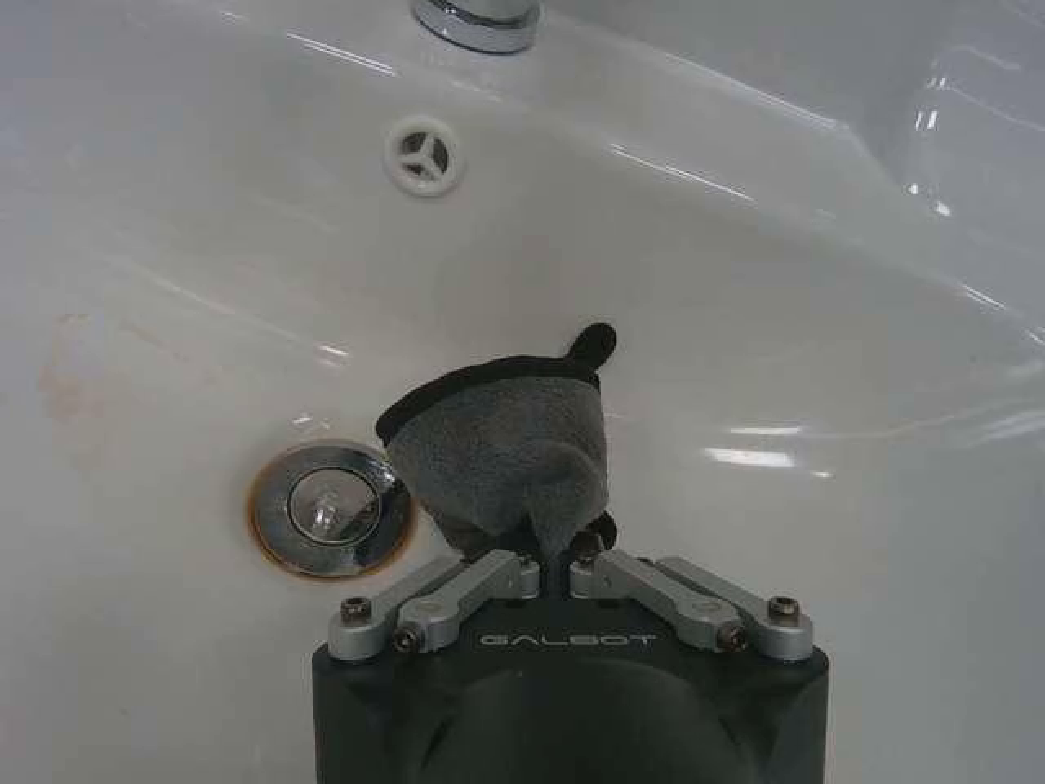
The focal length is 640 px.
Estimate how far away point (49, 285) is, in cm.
23.1
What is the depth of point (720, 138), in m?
0.243
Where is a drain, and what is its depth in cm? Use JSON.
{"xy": [332, 510], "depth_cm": 23.7}
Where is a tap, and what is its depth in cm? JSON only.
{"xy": [484, 25], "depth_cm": 23.0}
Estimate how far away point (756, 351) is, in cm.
24.2
